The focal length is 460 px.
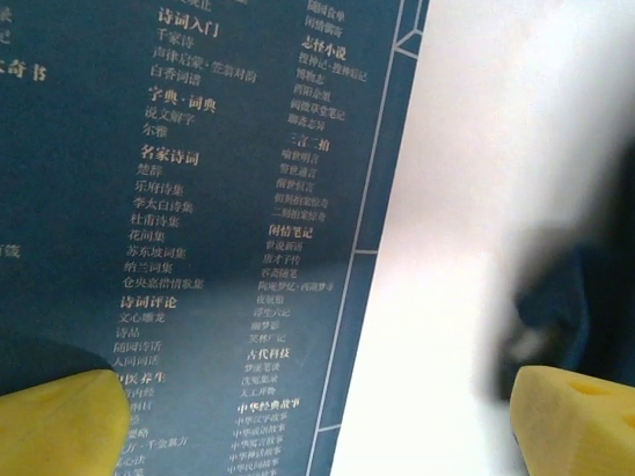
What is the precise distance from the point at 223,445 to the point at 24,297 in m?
0.06

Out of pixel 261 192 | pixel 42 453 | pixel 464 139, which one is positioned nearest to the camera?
pixel 42 453

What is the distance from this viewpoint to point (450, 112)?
0.417 feet

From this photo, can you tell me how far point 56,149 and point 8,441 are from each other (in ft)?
0.15

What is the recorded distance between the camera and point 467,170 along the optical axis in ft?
0.45

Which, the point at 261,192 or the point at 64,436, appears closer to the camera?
the point at 64,436

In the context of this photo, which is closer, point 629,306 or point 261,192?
point 261,192

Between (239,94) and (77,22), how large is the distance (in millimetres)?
31

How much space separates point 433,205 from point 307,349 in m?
0.06

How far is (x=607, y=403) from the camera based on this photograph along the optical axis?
7.5 cm

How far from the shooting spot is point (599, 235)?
182 millimetres

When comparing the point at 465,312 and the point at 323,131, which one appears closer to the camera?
the point at 323,131

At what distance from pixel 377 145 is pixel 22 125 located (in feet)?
0.24

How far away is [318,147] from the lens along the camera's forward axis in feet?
0.34

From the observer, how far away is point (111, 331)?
0.291 ft

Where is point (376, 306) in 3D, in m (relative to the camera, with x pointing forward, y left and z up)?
(0.132, -0.017, -0.019)

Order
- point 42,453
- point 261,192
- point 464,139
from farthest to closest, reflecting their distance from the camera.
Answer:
point 464,139 > point 261,192 > point 42,453

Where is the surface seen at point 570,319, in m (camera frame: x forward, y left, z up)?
(0.150, -0.082, -0.026)

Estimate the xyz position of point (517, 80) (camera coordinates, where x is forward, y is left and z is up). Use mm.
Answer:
(137, -61, 48)

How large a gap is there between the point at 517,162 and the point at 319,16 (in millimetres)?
85

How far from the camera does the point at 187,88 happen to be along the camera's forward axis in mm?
86

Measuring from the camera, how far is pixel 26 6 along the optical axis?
7.0cm

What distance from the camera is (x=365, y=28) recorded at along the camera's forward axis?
0.10 meters
